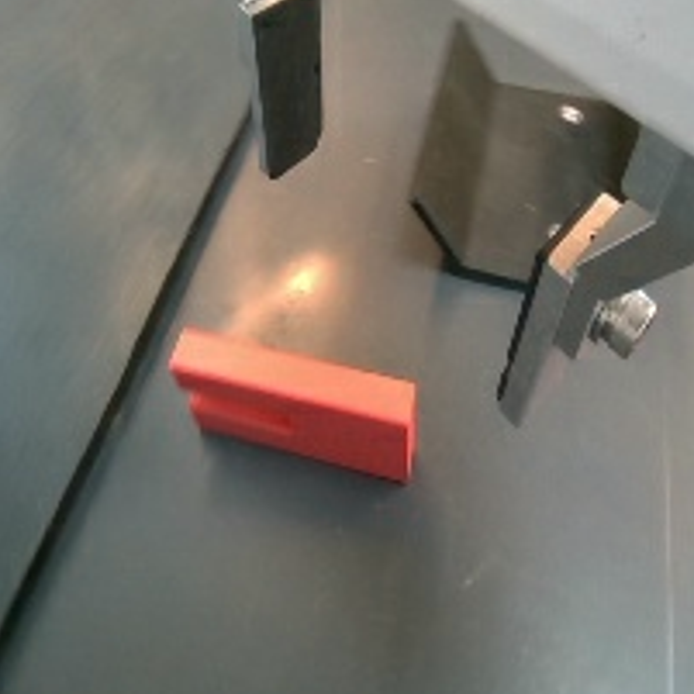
> farther from camera: the surface at (398, 1) or the surface at (56, 595)?
the surface at (398, 1)
> What distance is the surface at (395, 547) from the camera at, in cm?
about 22.3cm
> The surface at (605, 502) nearer to the lens than the surface at (509, 191)? (Y/N)
Y
> Which is closer to the camera if you compare the surface at (395, 105) and the surface at (422, 523)?
the surface at (422, 523)
